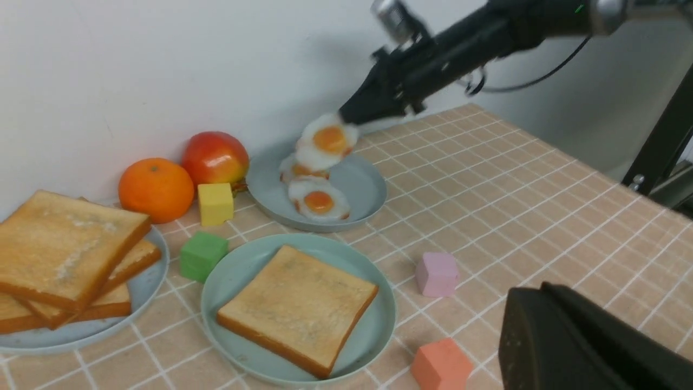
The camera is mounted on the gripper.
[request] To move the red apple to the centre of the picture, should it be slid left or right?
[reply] right
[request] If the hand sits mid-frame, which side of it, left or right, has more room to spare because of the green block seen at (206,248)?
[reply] right
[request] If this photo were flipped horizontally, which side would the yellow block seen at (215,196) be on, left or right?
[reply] right
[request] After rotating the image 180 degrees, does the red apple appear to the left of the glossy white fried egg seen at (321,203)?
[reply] no
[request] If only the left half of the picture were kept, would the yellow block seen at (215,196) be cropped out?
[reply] no
